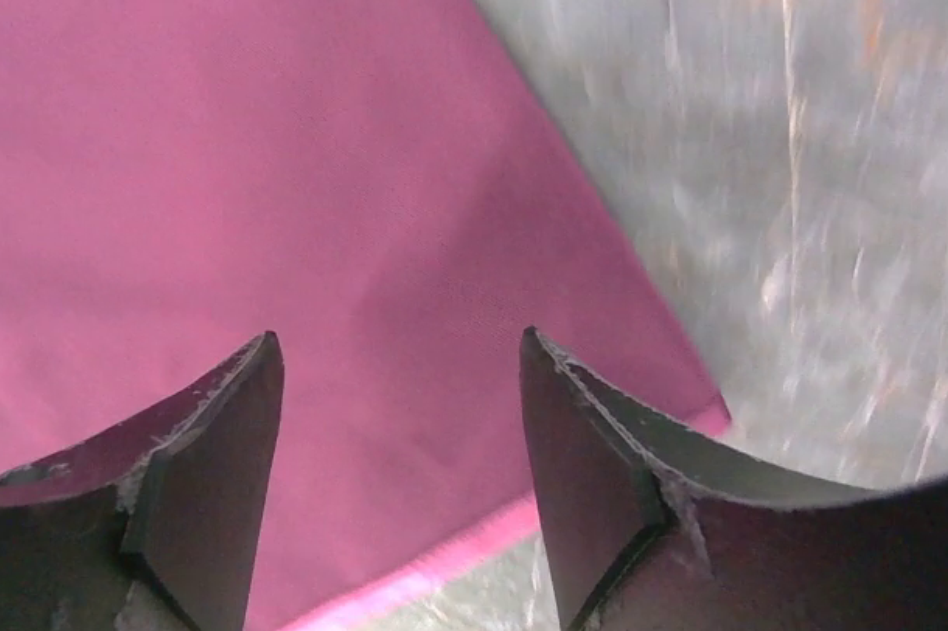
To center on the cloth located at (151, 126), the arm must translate left.
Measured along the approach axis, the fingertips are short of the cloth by 7 cm.
